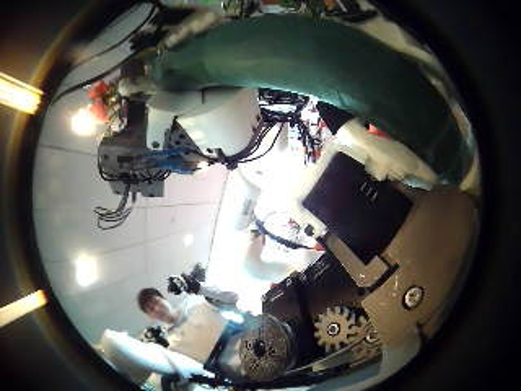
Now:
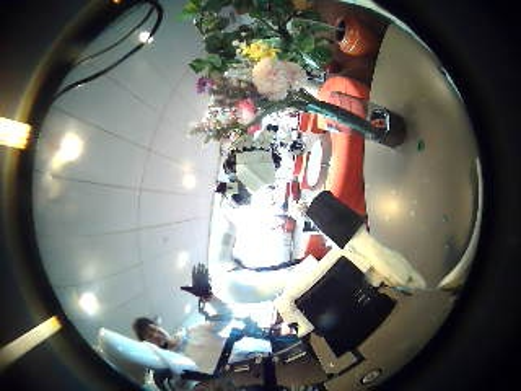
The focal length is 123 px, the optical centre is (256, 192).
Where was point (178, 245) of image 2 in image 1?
[184, 227]
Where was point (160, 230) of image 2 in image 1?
[167, 210]
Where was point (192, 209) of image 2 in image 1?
[203, 193]
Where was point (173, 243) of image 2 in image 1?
[179, 225]
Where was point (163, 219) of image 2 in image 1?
[172, 199]
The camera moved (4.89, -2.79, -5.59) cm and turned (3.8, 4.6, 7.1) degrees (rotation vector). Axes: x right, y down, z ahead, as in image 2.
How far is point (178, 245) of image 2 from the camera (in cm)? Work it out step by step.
In image 1: (184, 227)
Lens distortion: too large to triangulate
Depth ≈ 205.2 cm
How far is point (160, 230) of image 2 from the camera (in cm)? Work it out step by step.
In image 1: (167, 210)
Lens distortion: too large to triangulate
Depth ≈ 165.2 cm
